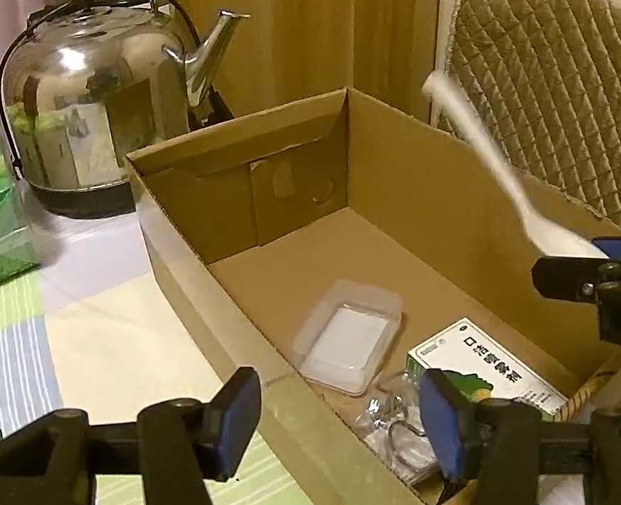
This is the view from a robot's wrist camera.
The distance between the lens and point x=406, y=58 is 89.7 centimetres.
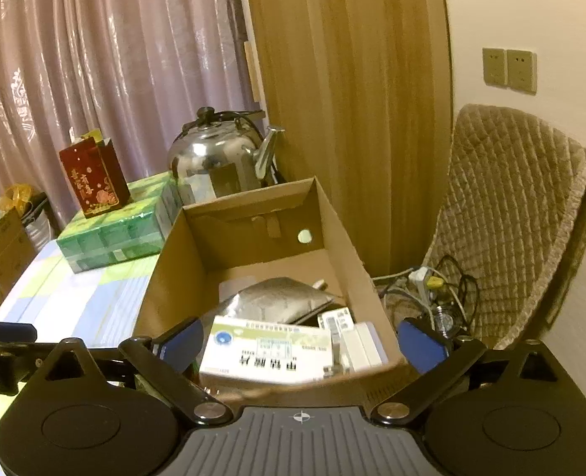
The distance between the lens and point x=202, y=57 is 125.5 centimetres.
